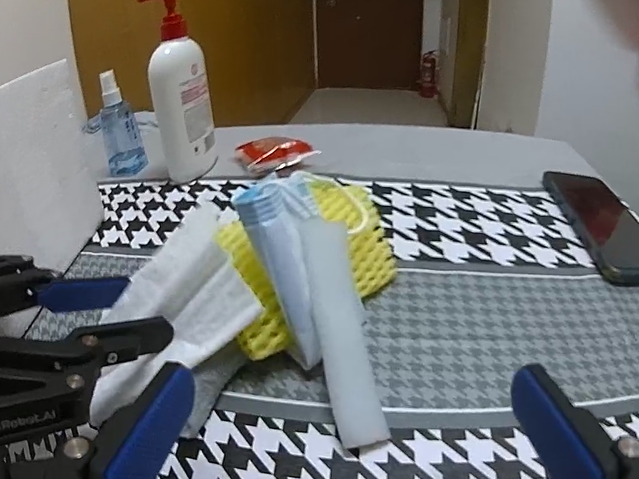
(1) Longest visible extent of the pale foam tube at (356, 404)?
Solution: My estimate is 4.1 in.
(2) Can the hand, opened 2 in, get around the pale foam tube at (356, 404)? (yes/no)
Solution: yes
